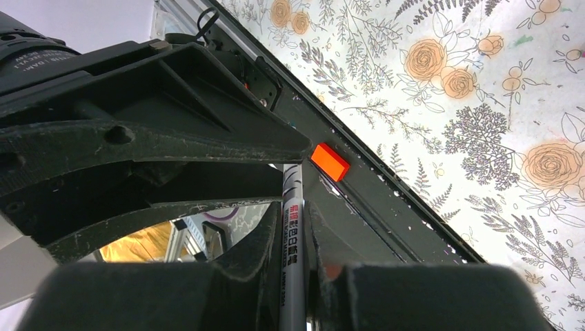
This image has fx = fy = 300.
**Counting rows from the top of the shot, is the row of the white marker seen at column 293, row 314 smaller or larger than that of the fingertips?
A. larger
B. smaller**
A

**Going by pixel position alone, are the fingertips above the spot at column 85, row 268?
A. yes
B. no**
A

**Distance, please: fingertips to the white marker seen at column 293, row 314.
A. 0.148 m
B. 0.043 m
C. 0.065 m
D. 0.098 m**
C

